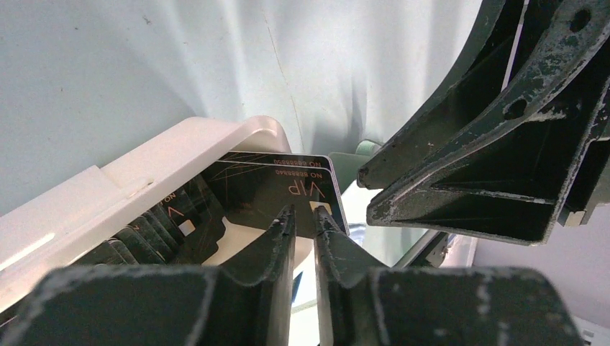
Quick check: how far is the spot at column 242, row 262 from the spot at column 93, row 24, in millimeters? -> Approx. 125mm.
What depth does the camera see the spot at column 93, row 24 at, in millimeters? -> Approx. 131mm.
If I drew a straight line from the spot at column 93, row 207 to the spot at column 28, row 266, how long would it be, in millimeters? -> Approx. 26mm.
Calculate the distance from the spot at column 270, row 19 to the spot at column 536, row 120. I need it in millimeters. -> Approx. 151mm.
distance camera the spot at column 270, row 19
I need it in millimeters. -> Approx. 189mm.
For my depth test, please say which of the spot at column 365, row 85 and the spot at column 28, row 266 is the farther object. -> The spot at column 365, row 85.
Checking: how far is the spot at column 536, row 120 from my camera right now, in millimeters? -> Approx. 119mm.
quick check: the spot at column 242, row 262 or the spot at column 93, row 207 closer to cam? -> The spot at column 242, row 262.
